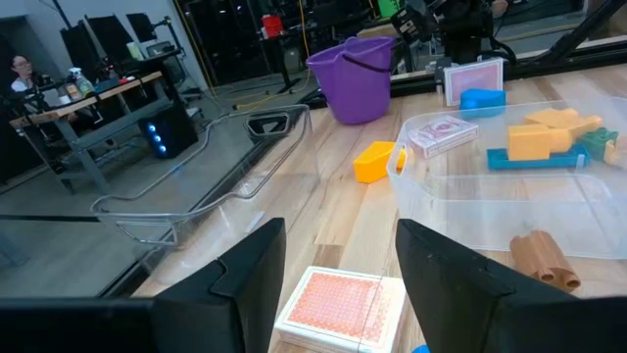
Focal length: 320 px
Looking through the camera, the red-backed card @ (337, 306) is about 0.25 m away.
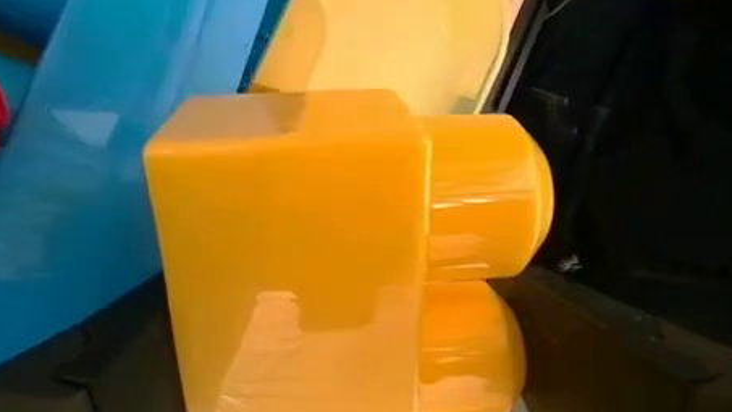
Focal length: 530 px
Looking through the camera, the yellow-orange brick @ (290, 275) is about 0.07 m away.
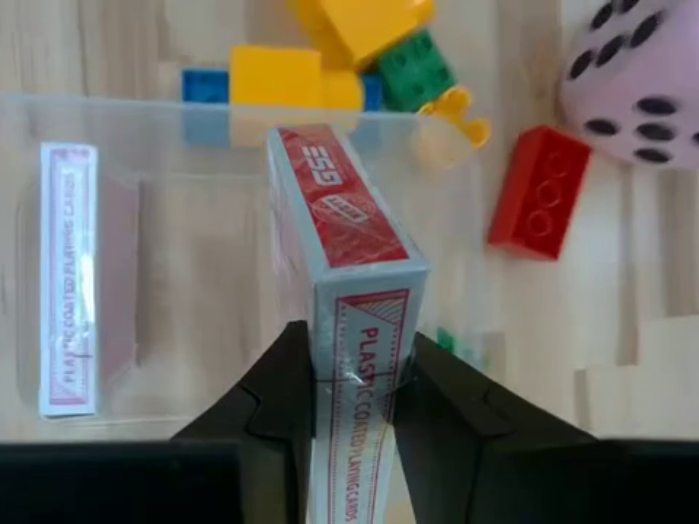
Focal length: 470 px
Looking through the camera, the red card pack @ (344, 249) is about 0.08 m away.
